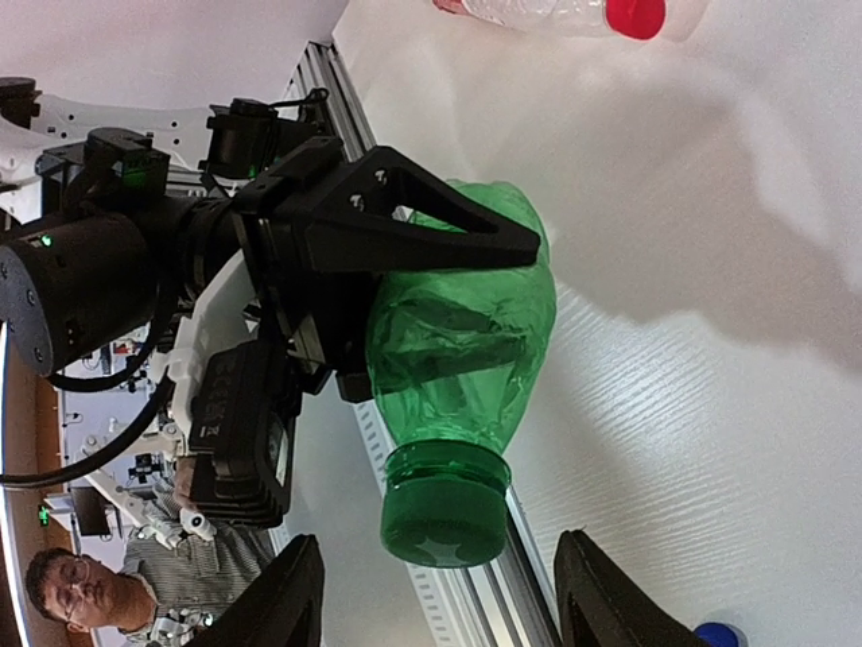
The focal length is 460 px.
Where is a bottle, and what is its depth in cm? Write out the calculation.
Location: (455, 347)
Edges: (367, 352), (531, 389)
Span in the image = √((531 - 367)² + (389 - 352)²) = 168 px
Actual span ≈ 5.3 cm
Distance = focal length · actual span / span in the image = 460 · 5.3 / 168 = 14.5 cm
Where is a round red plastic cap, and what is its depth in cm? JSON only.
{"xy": [639, 19], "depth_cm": 18.2}
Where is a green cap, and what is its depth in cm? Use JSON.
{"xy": [445, 504], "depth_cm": 9.3}
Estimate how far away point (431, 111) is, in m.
0.365
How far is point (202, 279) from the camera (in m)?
0.181
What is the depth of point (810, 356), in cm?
15.7
